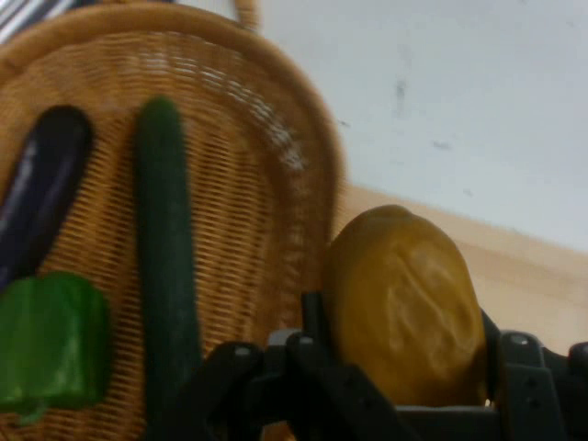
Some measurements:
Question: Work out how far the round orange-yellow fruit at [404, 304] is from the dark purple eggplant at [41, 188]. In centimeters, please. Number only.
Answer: 31.2

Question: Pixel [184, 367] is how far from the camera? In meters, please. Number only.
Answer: 0.337

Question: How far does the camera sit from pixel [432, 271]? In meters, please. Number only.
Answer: 0.149

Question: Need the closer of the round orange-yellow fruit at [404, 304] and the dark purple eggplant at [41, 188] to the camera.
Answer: round orange-yellow fruit

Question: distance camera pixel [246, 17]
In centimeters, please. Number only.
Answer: 39.6

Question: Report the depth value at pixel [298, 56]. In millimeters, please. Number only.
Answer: 475

